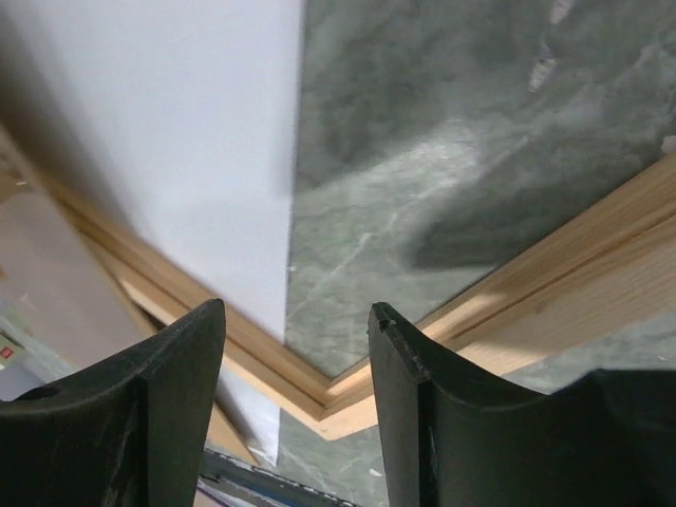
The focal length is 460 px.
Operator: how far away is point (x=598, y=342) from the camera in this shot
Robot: 142mm.
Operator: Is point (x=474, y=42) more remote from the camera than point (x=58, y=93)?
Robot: Nope.
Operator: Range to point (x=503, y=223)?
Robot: 129mm.
